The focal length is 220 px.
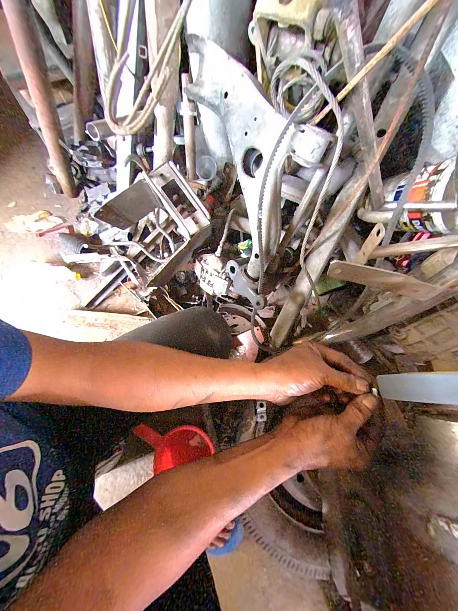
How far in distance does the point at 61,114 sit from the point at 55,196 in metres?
0.383

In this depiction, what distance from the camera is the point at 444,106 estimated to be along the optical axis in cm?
55.1

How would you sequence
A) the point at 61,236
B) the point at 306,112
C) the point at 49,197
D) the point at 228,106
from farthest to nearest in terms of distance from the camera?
the point at 49,197, the point at 61,236, the point at 228,106, the point at 306,112

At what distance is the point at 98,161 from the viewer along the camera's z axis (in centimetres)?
87.3

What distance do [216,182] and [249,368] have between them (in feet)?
2.417

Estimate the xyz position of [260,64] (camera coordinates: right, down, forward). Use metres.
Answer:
(0.055, -0.426, 0.381)

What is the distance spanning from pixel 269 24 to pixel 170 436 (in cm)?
83.4

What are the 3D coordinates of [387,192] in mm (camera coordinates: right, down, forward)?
(445, -319, 605)

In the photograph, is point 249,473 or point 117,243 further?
point 117,243

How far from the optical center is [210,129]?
71.4 cm

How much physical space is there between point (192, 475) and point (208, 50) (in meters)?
0.777

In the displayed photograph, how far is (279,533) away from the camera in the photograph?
1.660 ft

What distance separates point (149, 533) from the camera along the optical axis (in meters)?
0.221

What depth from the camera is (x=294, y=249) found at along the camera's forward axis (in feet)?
2.161

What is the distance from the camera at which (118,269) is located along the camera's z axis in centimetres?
78.9

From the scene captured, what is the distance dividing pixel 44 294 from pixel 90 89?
30.50 inches

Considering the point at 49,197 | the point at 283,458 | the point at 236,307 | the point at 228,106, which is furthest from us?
the point at 49,197

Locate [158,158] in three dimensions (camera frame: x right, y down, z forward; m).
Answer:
(-0.273, -0.570, 0.833)

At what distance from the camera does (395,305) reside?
495mm

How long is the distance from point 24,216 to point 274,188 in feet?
3.738

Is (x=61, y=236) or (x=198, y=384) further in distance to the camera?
(x=61, y=236)

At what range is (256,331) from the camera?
2.362 ft

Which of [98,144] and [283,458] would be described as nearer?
[283,458]
